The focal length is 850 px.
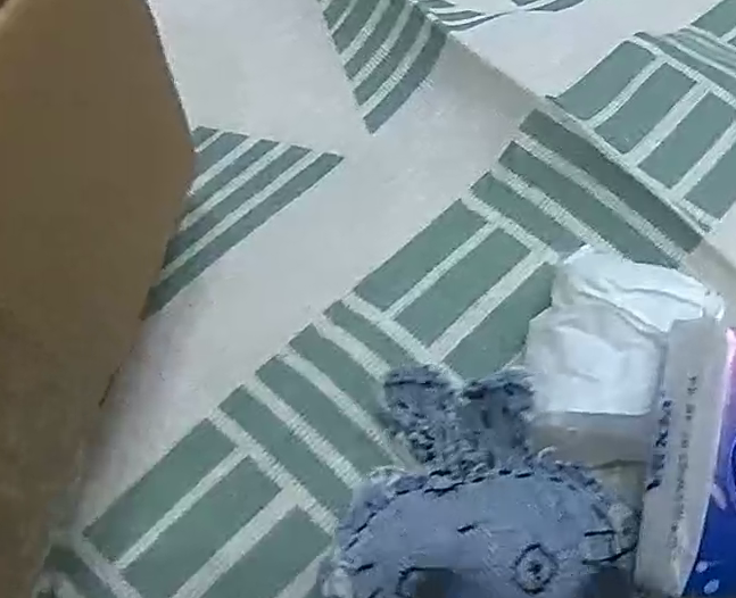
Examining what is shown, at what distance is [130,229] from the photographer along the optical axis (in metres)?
0.161

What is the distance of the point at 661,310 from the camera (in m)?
0.162

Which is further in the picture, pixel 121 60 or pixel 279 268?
pixel 279 268

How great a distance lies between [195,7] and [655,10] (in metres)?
0.145

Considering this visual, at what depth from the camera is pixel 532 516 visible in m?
0.140

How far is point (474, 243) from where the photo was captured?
0.202 meters

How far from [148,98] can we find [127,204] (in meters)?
0.020

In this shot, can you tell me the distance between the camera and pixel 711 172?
204 millimetres

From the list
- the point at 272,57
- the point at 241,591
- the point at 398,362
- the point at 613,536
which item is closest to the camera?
the point at 613,536

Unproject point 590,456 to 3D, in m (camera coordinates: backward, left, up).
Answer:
(-0.154, -0.042, -0.030)

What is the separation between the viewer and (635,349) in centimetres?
15.9

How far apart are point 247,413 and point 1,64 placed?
9.5 centimetres

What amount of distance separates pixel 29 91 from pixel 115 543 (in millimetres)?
93

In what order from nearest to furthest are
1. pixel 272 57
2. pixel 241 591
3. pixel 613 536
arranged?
pixel 613 536 → pixel 241 591 → pixel 272 57

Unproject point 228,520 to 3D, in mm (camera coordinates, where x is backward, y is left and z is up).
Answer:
(-169, 30, -44)

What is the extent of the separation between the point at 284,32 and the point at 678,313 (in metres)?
0.136

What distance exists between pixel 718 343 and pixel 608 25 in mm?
133

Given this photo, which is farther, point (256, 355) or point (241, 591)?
point (256, 355)

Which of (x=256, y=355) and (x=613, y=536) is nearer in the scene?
(x=613, y=536)

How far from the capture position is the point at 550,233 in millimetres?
203

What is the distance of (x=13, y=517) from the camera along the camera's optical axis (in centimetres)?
13.2

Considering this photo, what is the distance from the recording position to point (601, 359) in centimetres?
16.0

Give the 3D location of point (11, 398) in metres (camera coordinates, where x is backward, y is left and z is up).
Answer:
(-0.128, 0.058, -0.014)
